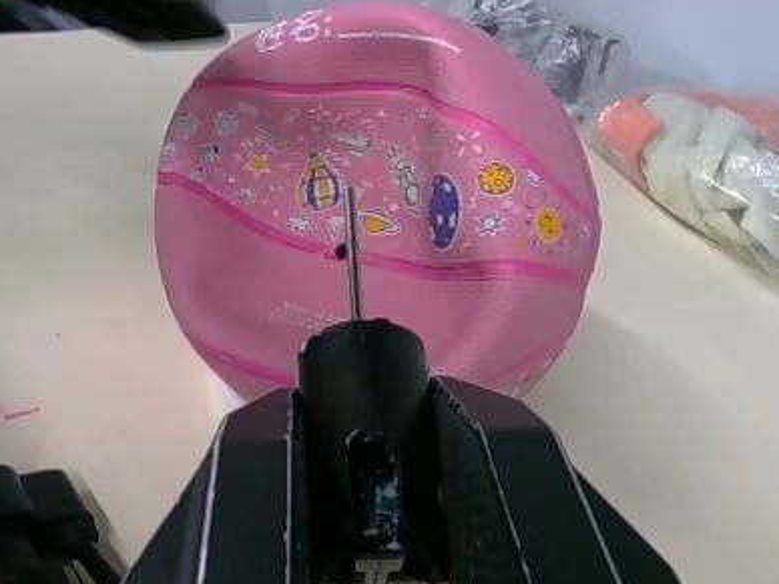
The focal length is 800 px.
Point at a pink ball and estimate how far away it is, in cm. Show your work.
Pixel: (392, 103)
Edge pixels: (157, 200), (595, 197)
Apparent size = √((595 − 157)² + (200 − 197)²) = 438 px
True size ≈ 15.9 cm
Distance = focal length × true size ÷ apparent size = 800 × 15.9 ÷ 438 = 29.0 cm
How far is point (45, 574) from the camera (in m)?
0.236
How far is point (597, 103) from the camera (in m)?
0.655
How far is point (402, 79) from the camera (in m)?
0.281
